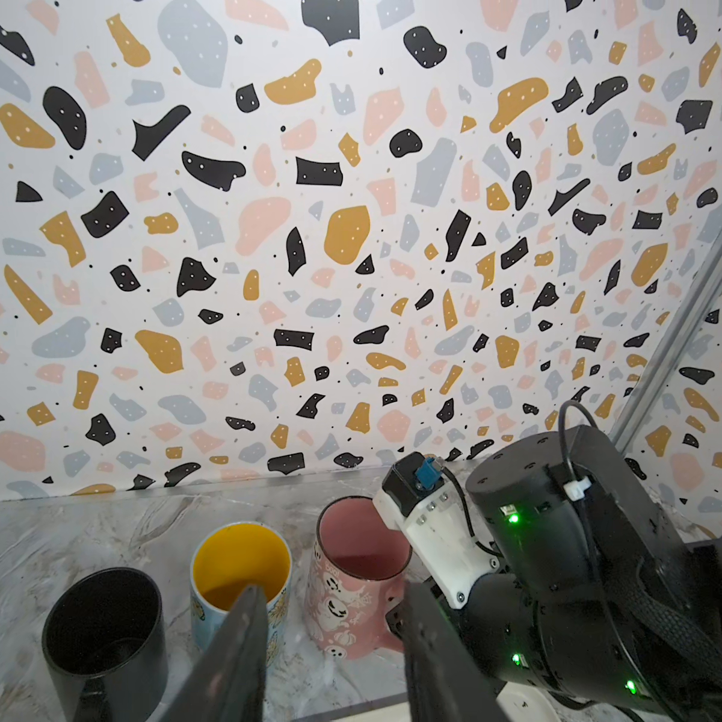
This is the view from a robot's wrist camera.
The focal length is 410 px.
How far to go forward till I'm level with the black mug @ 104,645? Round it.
17 centimeters

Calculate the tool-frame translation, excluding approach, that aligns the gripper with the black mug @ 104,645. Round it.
21 centimeters to the left / 28 centimeters down

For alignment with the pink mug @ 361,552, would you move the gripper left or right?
Right

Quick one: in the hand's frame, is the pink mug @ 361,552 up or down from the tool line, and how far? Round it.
25 centimeters down

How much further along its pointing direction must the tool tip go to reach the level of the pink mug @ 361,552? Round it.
24 centimeters

